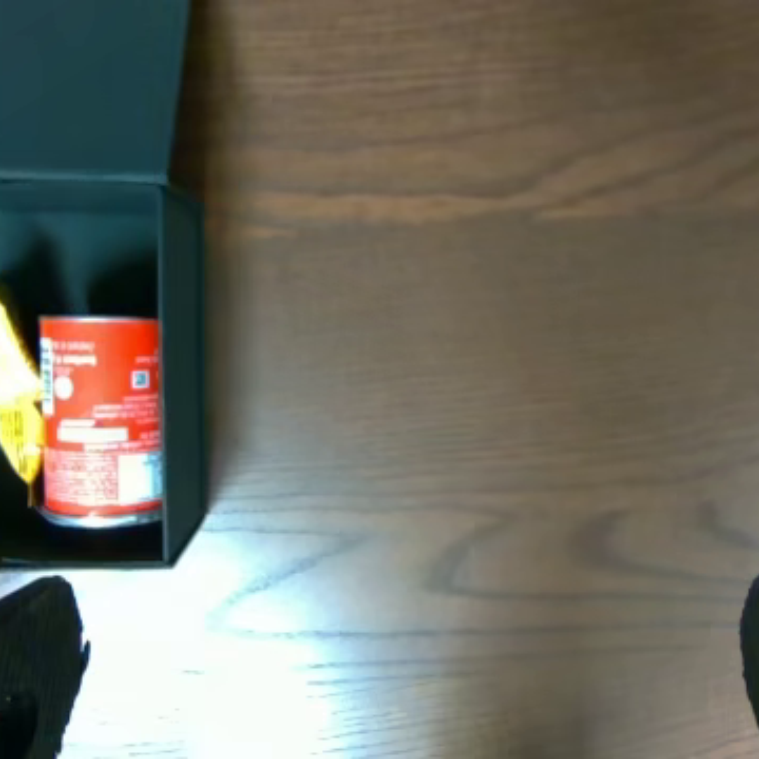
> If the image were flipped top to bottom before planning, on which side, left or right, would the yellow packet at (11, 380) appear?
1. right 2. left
2
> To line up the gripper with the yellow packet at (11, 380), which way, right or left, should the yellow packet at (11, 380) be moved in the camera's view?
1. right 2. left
1
